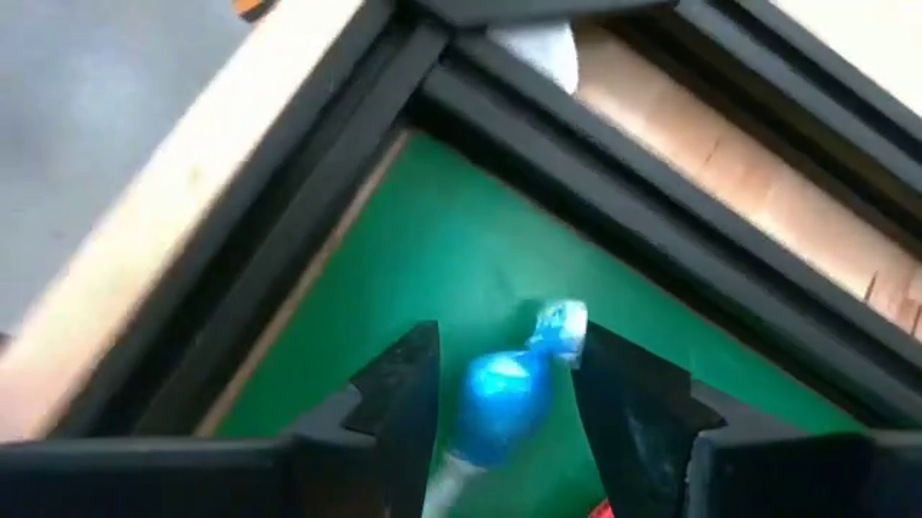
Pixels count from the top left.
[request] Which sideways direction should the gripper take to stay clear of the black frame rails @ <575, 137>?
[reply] left
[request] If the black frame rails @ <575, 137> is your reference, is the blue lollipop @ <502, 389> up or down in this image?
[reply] down
